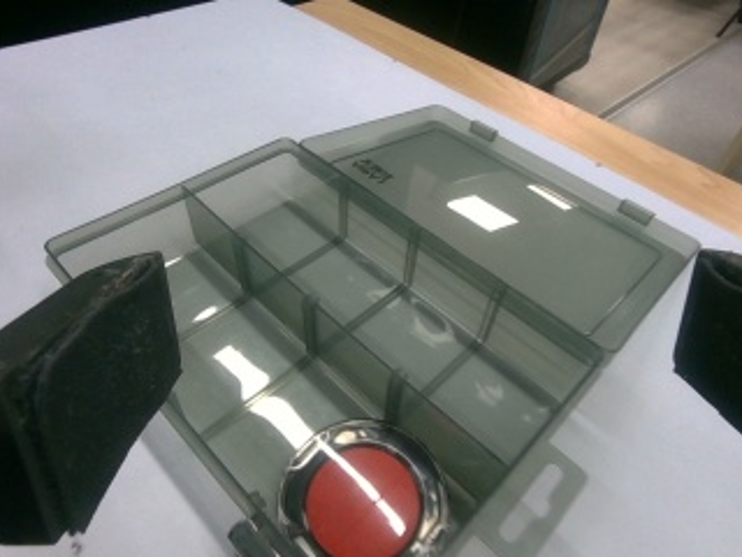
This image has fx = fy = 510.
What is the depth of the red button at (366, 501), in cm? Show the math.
Actual size ≈ 4.0 cm
Opposite edges: (307, 501), (418, 501)
Apparent size = 418 − 307 = 111 px
Distance = focal length × actual size / apparent size = 510 × 4.0 / 111 = 18.4 cm
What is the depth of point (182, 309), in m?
0.242
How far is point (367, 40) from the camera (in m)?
0.520
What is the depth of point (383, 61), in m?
0.445
